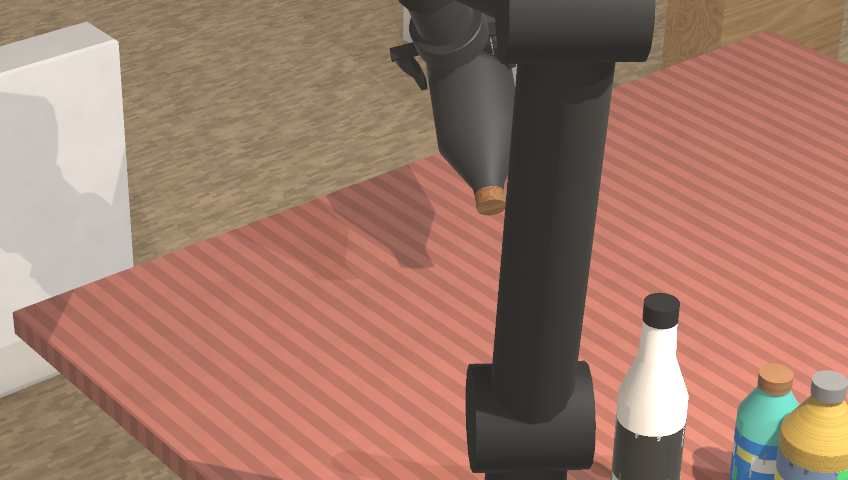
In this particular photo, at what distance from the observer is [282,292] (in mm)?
2072

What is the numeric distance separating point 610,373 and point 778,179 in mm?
468

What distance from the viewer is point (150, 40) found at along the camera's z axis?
423.7cm

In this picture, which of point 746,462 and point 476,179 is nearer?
point 746,462

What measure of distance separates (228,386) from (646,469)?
45.1 cm

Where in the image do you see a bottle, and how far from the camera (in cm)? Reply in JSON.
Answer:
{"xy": [652, 400], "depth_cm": 165.5}

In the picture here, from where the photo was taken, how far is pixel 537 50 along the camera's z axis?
128.3 centimetres

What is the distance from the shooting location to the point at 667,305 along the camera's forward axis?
64.23 inches

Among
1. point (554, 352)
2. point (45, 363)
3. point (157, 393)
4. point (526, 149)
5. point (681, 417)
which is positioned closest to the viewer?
point (526, 149)

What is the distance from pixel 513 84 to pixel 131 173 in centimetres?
182.5

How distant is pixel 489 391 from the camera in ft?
5.093

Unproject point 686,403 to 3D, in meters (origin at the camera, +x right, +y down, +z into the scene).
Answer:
(0.223, 0.139, 1.672)

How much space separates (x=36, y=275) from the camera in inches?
119.18

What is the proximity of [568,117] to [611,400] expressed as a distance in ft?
2.069

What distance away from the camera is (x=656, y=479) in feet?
5.553

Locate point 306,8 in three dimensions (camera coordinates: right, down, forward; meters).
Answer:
(-0.263, -0.517, 4.397)

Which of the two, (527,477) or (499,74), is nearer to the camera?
(527,477)

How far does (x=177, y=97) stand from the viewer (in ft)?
13.136
